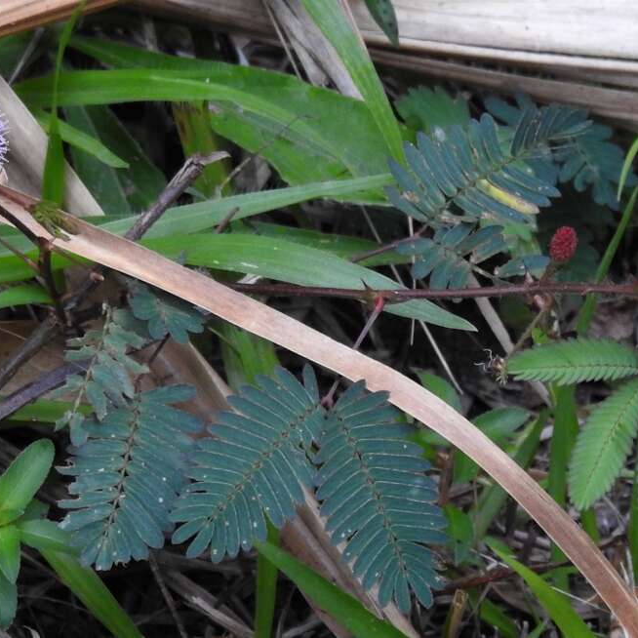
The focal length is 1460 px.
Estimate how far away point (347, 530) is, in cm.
29.5
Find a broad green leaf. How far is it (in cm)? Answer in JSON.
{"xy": [166, 225], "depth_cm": 35.4}
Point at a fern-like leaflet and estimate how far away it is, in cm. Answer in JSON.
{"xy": [378, 497], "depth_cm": 29.5}
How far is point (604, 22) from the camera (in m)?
0.39
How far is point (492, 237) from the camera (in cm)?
32.5
